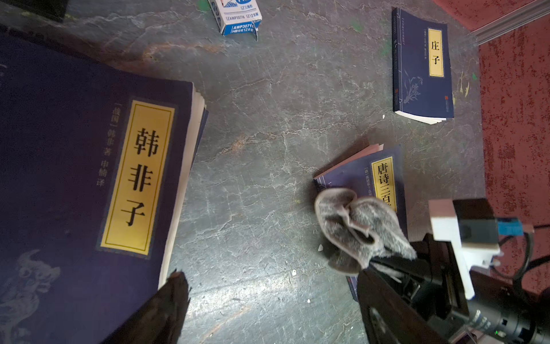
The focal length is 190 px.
(1) Relative to the fingertips, is the dark blue book at (369, 173) or the grey cloth at (359, 224) nearer?
Solution: the grey cloth
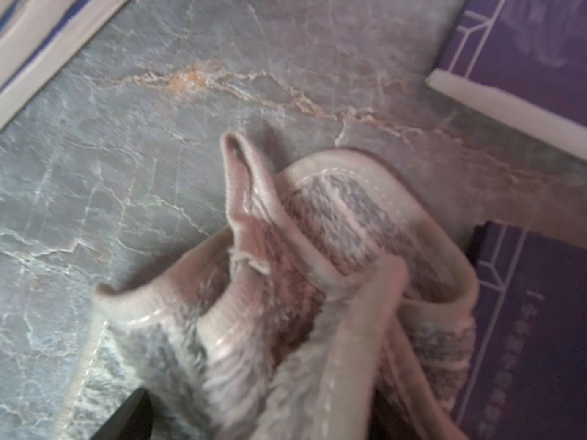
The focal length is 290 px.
(2) Relative to the fingertips, is the larger dark blue book at (560, 405) or the dark purple book at (554, 63) nearer?
Solution: the larger dark blue book
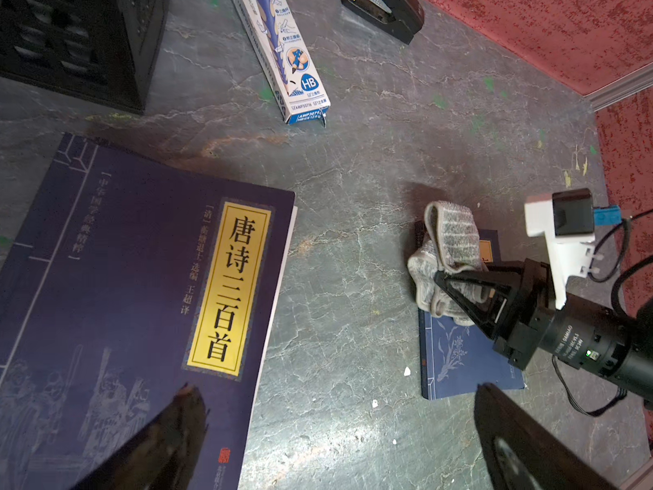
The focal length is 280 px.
(3) Relative to the fingertips, is the larger dark blue book at (129, 307) or the grey looped cloth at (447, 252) nearer?
Solution: the larger dark blue book
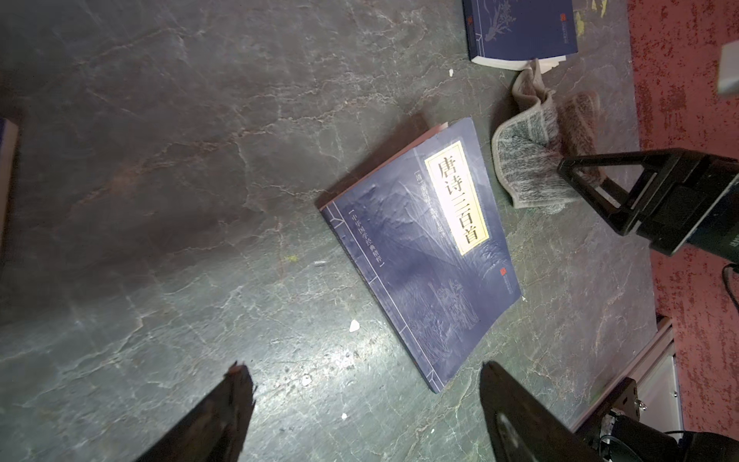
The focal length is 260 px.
(4) Relative to the fingertips, is the book at (414, 222) or the grey cloth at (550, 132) nearer?
Solution: the book
